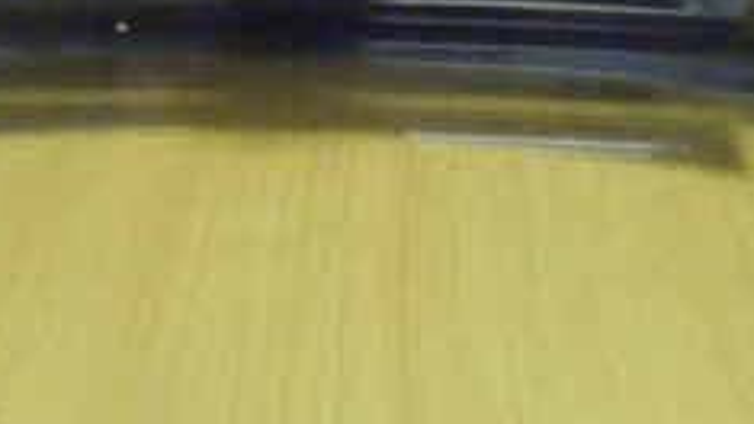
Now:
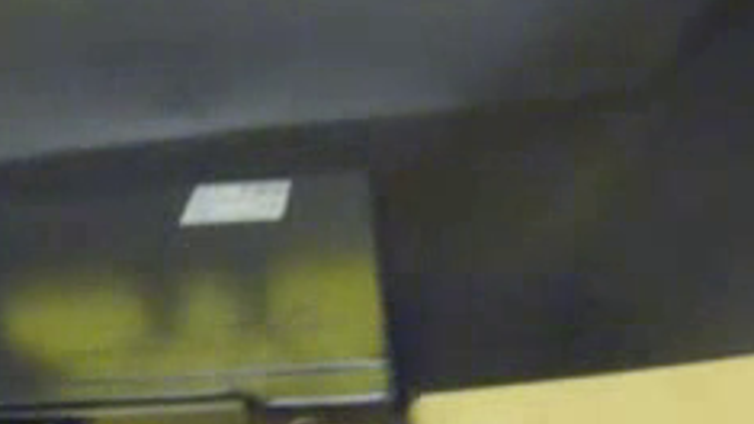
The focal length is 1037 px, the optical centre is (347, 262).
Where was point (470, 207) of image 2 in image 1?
out of view
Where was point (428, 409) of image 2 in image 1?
out of view
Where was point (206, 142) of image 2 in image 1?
out of view
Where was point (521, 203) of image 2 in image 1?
out of view
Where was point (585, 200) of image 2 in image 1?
out of view
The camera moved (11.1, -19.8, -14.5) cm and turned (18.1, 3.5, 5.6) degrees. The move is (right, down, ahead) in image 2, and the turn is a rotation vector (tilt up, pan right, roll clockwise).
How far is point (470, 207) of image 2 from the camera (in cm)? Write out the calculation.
Same point in image 1: out of view, so can't triangulate
Depth by eye: about 71.1 cm
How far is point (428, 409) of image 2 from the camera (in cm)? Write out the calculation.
Same point in image 1: out of view, so can't triangulate
Depth by eye: about 66.0 cm
